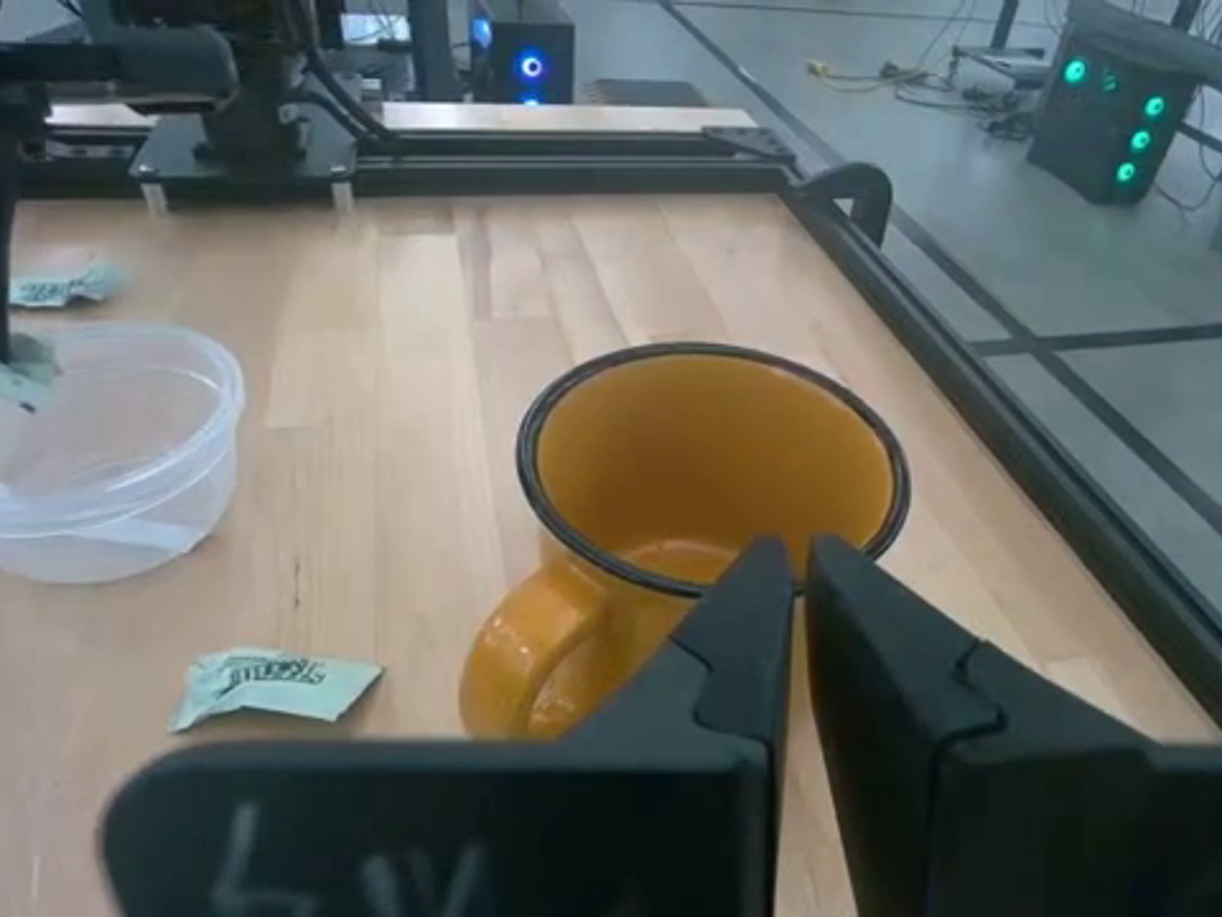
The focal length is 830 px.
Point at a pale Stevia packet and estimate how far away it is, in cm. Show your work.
Location: (263, 678)
Opposite edges: (187, 690), (375, 677)
Span in the image = √((375 - 187)² + (690 - 677)²) = 188 px
Physical span ≈ 5.7 cm
Depth = focal length × physical span / span in the image = 830 × 5.7 / 188 = 25.2 cm
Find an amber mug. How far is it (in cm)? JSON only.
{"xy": [698, 447], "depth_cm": 28.8}
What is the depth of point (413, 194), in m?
0.565
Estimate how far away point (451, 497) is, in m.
0.345
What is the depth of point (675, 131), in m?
0.671
